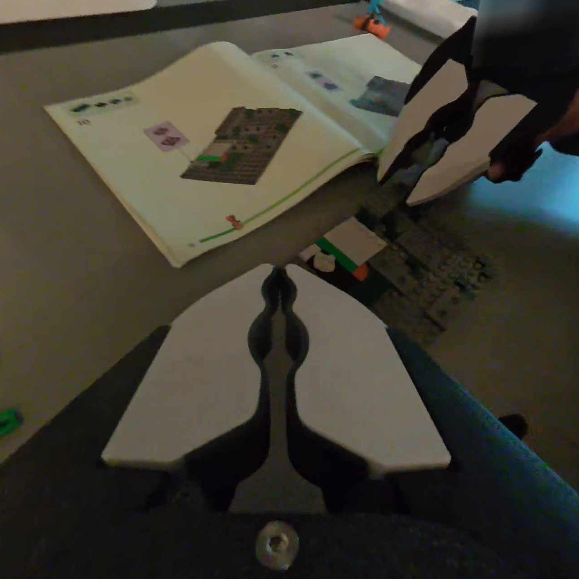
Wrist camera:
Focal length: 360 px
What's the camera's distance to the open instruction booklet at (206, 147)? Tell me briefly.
That's 27 centimetres.
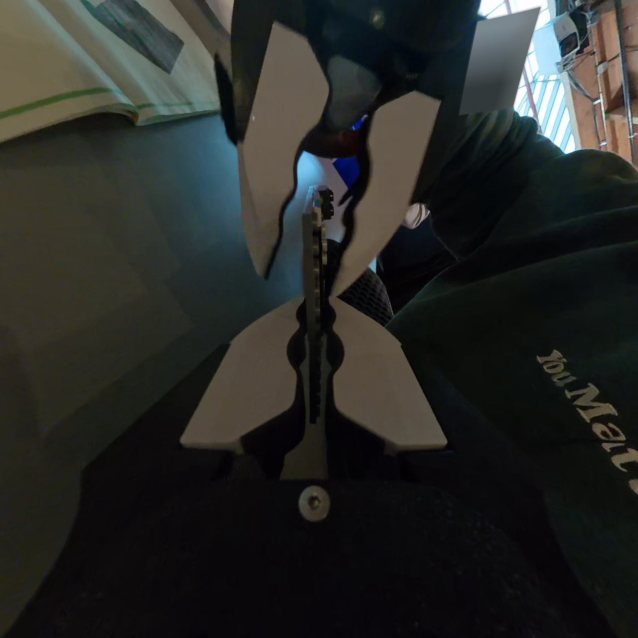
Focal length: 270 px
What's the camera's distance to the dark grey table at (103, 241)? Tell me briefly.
That's 13 centimetres.
